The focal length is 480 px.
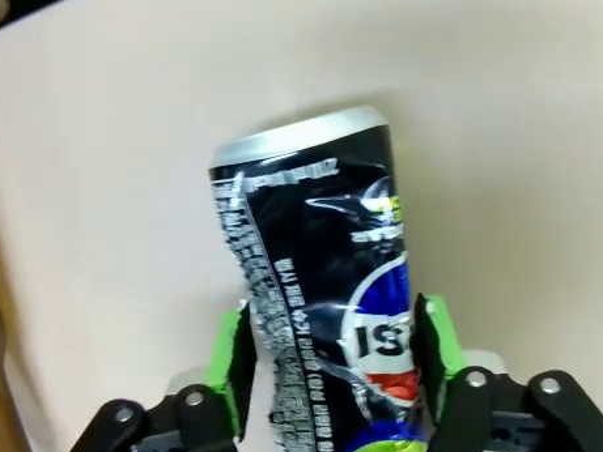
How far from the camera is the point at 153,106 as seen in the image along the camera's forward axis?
0.175 metres

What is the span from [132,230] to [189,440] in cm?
11.4

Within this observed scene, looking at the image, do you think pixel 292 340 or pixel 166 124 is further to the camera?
pixel 166 124

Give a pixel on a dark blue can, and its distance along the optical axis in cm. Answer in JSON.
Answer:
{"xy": [315, 289], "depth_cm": 11.8}

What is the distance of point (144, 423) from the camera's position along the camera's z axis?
9.6 centimetres

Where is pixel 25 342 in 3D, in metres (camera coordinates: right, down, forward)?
(-0.144, 0.061, 0.216)

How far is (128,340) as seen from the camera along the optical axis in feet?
0.642

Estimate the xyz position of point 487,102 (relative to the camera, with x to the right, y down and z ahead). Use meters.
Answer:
(0.062, -0.041, 0.147)

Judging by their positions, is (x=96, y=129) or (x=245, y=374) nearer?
(x=245, y=374)

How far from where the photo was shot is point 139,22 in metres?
0.171

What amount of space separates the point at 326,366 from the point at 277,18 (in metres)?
0.118

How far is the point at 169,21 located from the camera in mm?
168

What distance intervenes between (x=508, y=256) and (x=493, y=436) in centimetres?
7.5

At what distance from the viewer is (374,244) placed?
114 millimetres

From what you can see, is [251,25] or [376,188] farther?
[251,25]

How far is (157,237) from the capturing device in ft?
0.602

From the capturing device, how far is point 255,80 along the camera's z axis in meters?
0.164
